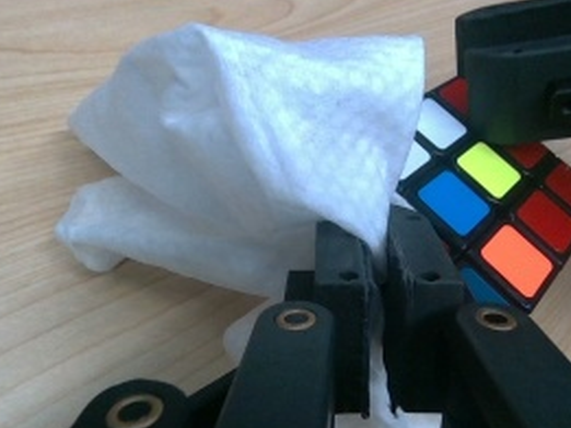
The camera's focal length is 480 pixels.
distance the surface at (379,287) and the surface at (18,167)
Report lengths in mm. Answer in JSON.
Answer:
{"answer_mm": 119}
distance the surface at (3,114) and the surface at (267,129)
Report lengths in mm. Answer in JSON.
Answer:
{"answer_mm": 119}
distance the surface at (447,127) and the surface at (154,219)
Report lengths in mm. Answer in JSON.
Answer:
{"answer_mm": 77}
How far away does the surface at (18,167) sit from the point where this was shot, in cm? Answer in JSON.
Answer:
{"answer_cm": 15.0}
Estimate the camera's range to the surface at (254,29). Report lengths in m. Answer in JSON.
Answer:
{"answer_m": 0.221}
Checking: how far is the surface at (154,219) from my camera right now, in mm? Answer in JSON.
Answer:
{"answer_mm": 107}
